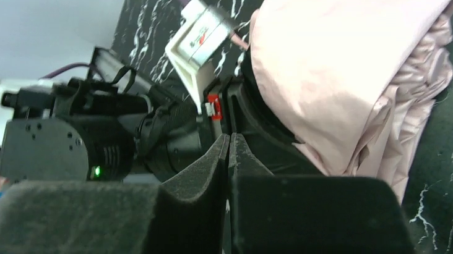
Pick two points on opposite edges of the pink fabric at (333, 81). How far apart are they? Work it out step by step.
True size ≈ 12.8 cm
Opposite edges: (253, 72), (435, 94)
Size in pixels = sqrt((435 - 253)^2 + (94 - 72)^2) = 183 px
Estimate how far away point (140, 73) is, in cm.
51.1
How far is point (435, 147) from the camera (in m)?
0.200
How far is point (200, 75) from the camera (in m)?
0.200
